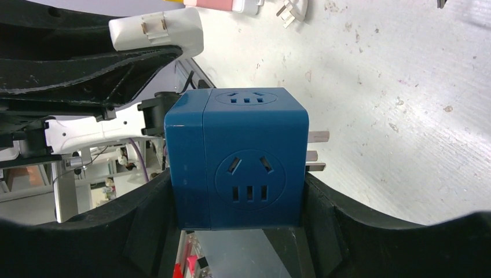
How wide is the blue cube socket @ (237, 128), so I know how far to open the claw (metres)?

Around 0.06 m, I'd say.

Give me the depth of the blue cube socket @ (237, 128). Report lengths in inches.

Its depth is about 4 in.

